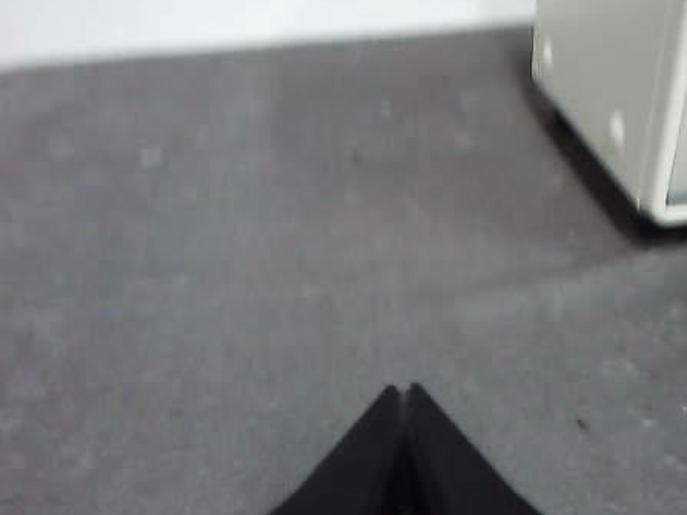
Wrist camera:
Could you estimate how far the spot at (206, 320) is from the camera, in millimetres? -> Depth: 345 mm.
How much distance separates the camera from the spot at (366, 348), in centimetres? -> Somewhere near 31.7 cm.
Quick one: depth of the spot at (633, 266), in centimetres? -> I'd say 34.3 cm.
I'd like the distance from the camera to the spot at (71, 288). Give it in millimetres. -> It's about 380 mm away.
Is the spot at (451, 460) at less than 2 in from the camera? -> No.
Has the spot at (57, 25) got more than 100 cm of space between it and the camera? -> No.
